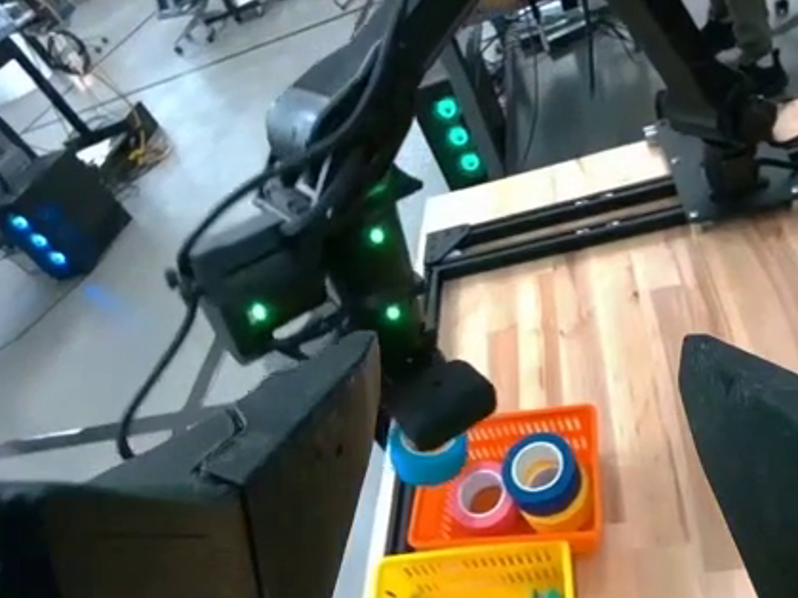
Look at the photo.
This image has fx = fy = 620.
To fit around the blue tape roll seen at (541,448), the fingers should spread 0.058 m.
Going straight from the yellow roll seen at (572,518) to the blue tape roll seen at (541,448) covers 0.060 m.
